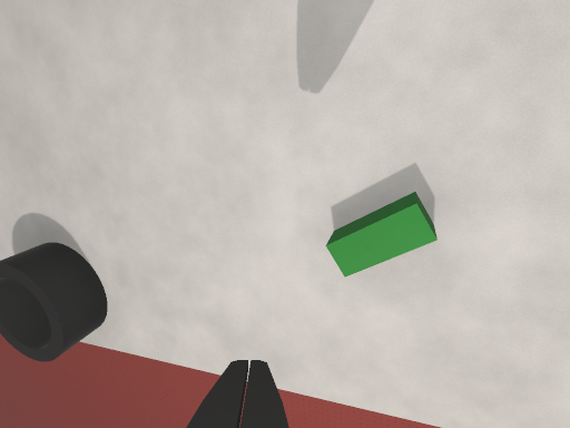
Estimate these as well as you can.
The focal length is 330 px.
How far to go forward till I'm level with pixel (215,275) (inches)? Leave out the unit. 6.3
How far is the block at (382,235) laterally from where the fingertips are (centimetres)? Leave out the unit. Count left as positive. -6.8
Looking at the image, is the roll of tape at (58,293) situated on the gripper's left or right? left
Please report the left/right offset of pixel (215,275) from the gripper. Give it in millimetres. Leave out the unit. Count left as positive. 46
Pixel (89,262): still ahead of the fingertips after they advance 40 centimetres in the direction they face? no
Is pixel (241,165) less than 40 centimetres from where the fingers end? yes
